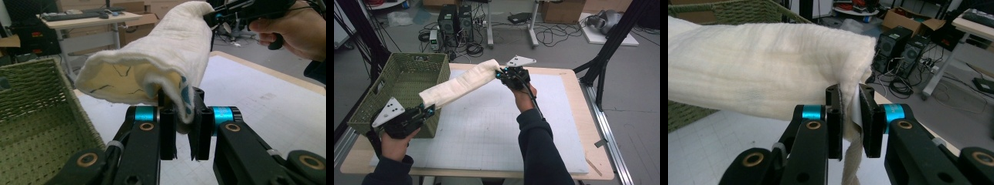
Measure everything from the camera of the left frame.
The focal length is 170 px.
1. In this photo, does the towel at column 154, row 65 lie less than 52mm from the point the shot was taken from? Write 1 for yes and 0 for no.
0
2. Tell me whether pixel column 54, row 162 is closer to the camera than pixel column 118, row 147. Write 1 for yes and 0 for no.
0
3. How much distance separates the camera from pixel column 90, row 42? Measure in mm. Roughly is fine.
About 1806mm from the camera.
